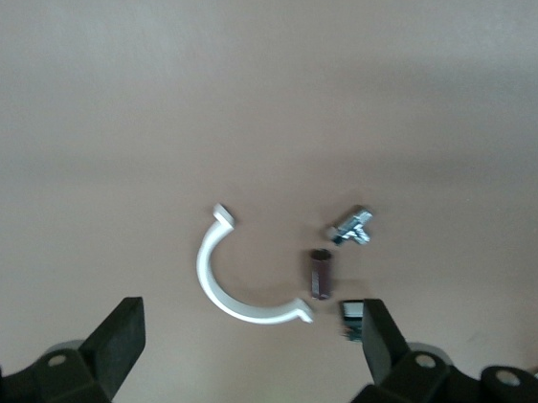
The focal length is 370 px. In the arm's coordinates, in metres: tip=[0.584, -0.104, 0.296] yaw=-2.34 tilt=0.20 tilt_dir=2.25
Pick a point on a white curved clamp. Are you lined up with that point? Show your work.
White curved clamp: at (266, 316)
Spot straight below the gripper: (274, 159)
Gap right in the picture ~ -0.014 m
Gap up in the picture ~ -0.221 m
Picture right, in the arm's axes = (cos(yaw), sin(yaw)) = (cos(-2.34), sin(-2.34)) = (-0.696, -0.718)
Picture up, in the arm's axes = (-sin(yaw), cos(yaw)) = (0.718, -0.696)
Move = gap right * picture right + gap up * picture up = -0.014 * (-0.696, -0.718) + (-0.221) * (0.718, -0.696) = (-0.149, 0.164) m
Goal = tip + move = (0.584, -0.104) + (-0.149, 0.164) = (0.435, 0.060) m
Distance to move = sqrt((-0.149)**2 + 0.164**2) = 0.222 m
Lined up (within 0.02 m)? 0.222 >= 0.02, so no
